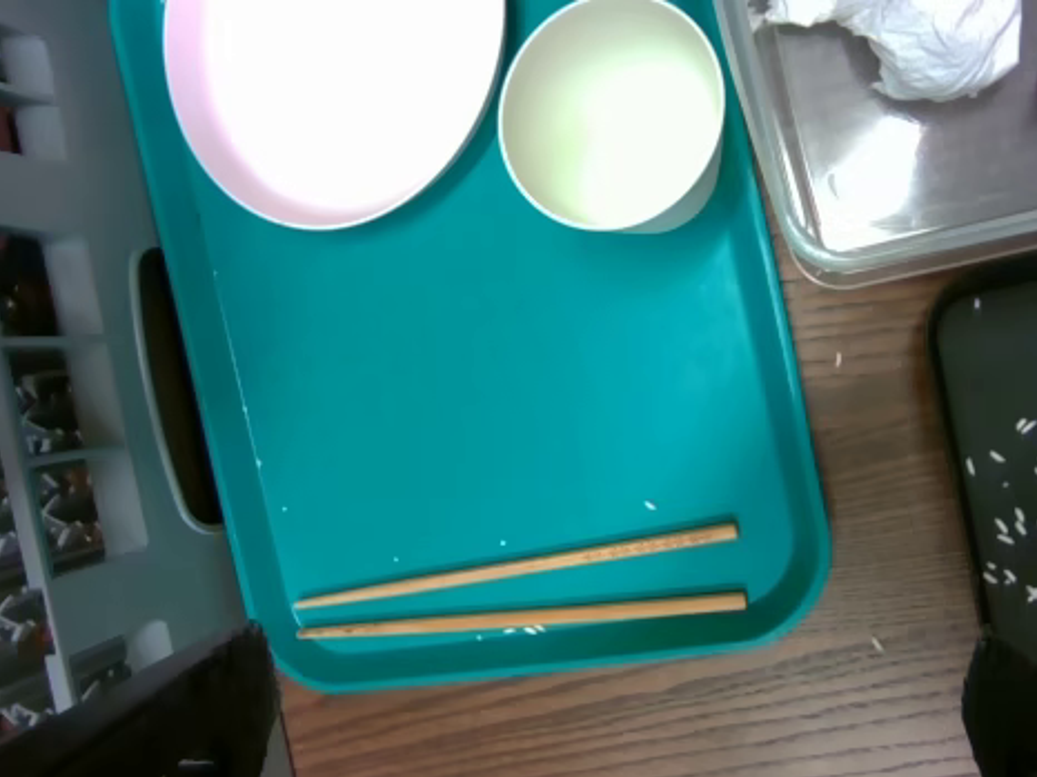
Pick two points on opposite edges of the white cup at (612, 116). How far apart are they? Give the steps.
True size ≈ 7.5 cm
Edges: (499, 116), (722, 116)
Size in pixels = 722 - 499 = 223 px
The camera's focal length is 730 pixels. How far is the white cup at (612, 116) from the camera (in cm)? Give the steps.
Depth = focal length * true size / size in pixels = 730 * 7.5 / 223 = 24.6 cm
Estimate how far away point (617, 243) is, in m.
0.326
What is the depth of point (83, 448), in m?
0.335
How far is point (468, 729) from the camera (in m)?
0.375
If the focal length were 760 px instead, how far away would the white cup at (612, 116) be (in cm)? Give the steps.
Depth = focal length * true size / size in pixels = 760 * 7.5 / 223 = 25.6 cm
